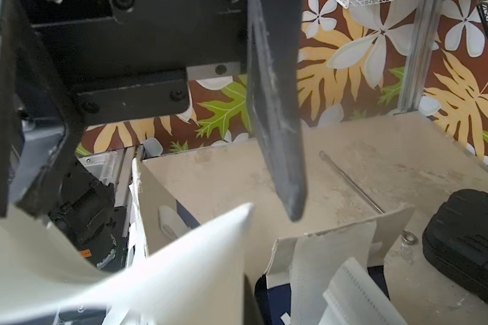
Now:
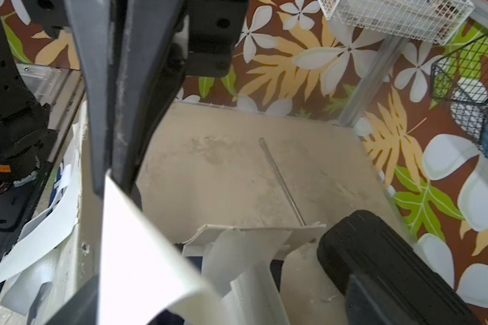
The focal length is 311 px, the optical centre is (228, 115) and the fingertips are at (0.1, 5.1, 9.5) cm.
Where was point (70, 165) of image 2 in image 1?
[134, 221]
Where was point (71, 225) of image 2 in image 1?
[142, 278]
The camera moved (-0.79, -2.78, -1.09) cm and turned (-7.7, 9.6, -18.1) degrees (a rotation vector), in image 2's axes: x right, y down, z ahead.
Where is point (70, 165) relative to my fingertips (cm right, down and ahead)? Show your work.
Same point in image 1: (134, 221)
Lens distortion: small, but non-square pixels can throw off triangulation
Estimated depth ≈ 30.1 cm
Right of the camera ≈ -15.3 cm
Down from the camera ≈ 4.5 cm
Offset = (right, down, depth) − fingertips = (-15.3, 4.5, 30.1) − (0.1, 5.1, 9.5) = (-15.4, -0.6, 20.6) cm
Between the fingers? no
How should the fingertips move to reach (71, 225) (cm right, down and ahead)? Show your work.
Same point in image 1: (142, 278)
Lens distortion: small, but non-square pixels can throw off triangulation
Estimated depth ≈ 22.9 cm
Right of the camera ≈ -11.6 cm
Down from the camera ≈ 7.6 cm
Offset = (right, down, depth) − fingertips = (-11.6, 7.6, 22.9) − (0.1, 5.1, 9.5) = (-11.7, 2.5, 13.4) cm
Between the fingers? no
